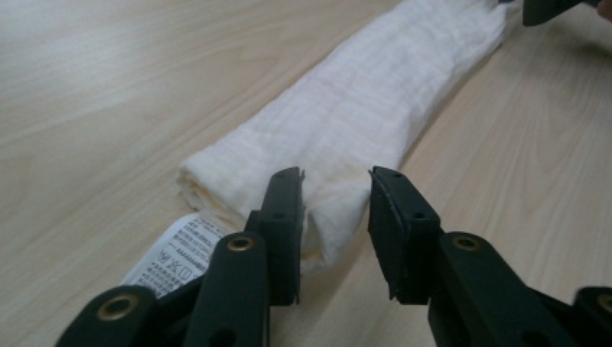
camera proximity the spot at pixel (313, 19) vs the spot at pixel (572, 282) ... the spot at pixel (572, 282)
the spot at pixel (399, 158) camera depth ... 144 millimetres
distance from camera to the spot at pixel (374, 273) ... 131 millimetres
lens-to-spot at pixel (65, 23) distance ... 178 millimetres
